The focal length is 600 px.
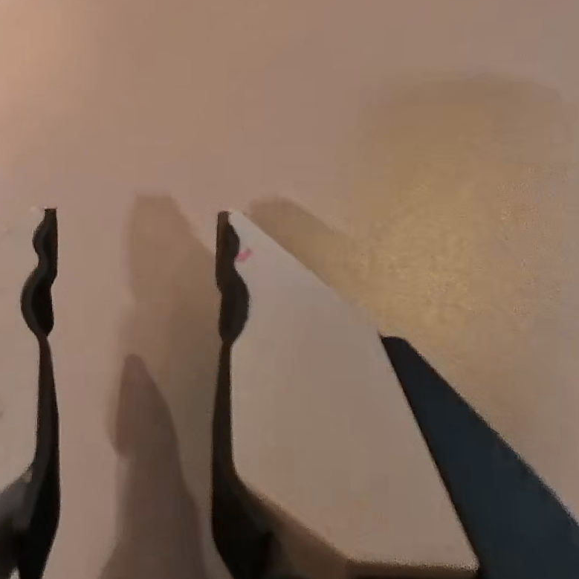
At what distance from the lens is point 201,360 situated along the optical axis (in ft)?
0.557

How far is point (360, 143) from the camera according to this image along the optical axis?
0.185m

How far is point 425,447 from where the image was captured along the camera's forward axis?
0.083m

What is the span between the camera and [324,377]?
91 millimetres

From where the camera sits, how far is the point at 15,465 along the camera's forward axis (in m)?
0.067

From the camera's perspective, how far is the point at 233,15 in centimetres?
22.1

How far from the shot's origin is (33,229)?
0.111 meters
